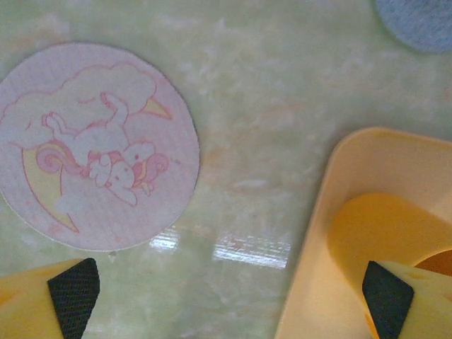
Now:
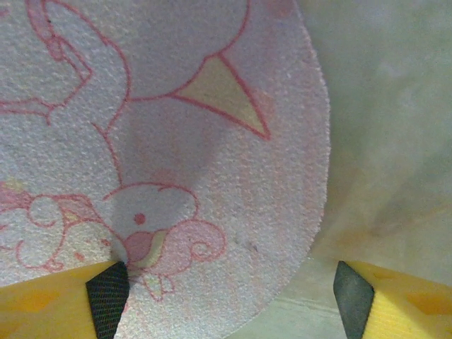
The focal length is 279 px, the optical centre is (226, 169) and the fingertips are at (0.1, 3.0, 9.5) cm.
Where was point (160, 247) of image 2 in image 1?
[145, 168]
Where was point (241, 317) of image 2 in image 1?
[184, 199]
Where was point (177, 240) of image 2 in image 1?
[151, 163]
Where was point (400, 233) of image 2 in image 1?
[233, 147]
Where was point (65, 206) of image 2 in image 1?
[111, 156]
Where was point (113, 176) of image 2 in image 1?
[126, 141]
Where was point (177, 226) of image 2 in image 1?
[150, 157]
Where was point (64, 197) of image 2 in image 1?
[111, 153]
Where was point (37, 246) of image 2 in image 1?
[102, 176]
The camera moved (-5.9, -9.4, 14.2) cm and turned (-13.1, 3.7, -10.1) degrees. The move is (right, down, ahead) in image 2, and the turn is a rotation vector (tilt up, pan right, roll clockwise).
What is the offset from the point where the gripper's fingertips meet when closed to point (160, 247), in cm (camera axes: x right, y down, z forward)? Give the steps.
Same point in image 1: (145, 168)
Lens distortion: small
Without the rotation = (145, 168) rotated by (13.1, -3.7, 10.1) degrees = (129, 86)
Shift in y = 86 − 247 = -161 px
Pixels from centre = 86 − 169 = -83 px
Depth = (focal length × move down − pixels from centre × move ahead) ÷ shift = (279 × (-9.4) − (-83) × 14.2) ÷ (-161) = (-2622.6 − (-1178.6)) ÷ (-161) = -1444 ÷ (-161) = 9.0 cm
Right of the camera = (x − centre x) × depth ÷ focal length = (160 − 226) × 9.0 ÷ 279 = -2.1 cm
Down from the camera = (y − centre y) × depth ÷ focal length = (247 − 169) × 9.0 ÷ 279 = 2.5 cm
Offset = (right, down, depth) − fingertips = (-2.1, 2.5, 9.0) − (0.1, 3.0, 9.5) = (-2.2, -0.5, -0.5) cm
If I closed now, would that point be between the fingertips? maybe
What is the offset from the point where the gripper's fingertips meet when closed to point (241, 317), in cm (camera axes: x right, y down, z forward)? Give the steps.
Same point in image 1: (184, 199)
Lens distortion: small
Without the rotation = (184, 199) rotated by (13.1, -3.7, 10.1) degrees = (166, 126)
Shift in y = 126 − 317 = -191 px
Pixels from centre = 126 − 169 = -43 px
Depth = (focal length × move down − pixels from centre × move ahead) ÷ shift = (279 × (-9.4) − (-43) × 14.2) ÷ (-191) = (-2622.6 − (-610.6)) ÷ (-191) = -2012 ÷ (-191) = 10.5 cm
Right of the camera = (x − centre x) × depth ÷ focal length = (241 − 226) × 10.5 ÷ 279 = 0.6 cm
Down from the camera = (y − centre y) × depth ÷ focal length = (317 − 169) × 10.5 ÷ 279 = 5.6 cm
Offset = (right, down, depth) − fingertips = (0.6, 5.6, 10.5) − (0.1, 3.0, 9.5) = (0.5, 2.6, 1.0) cm
If I closed now, would that point be between the fingertips? no
